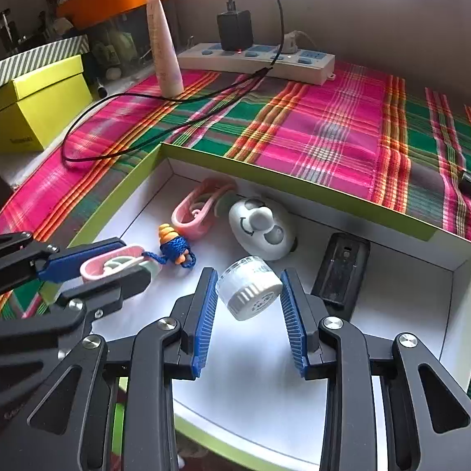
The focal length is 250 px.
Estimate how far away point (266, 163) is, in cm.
20.8
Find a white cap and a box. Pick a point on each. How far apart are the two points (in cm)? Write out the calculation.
White cap: at (249, 285), depth ≈ 10.3 cm
Box: at (36, 122), depth ≈ 26.5 cm
Difference in the image plane ≈ 35.5 cm
Depth difference = 26.5 - 10.3 = 16.2 cm
Straight-line distance = √(difference in the image plane² + depth difference²) = √(35.5² + 16.2²) = 39.0 cm
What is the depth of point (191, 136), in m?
0.25
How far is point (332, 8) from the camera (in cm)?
31.7
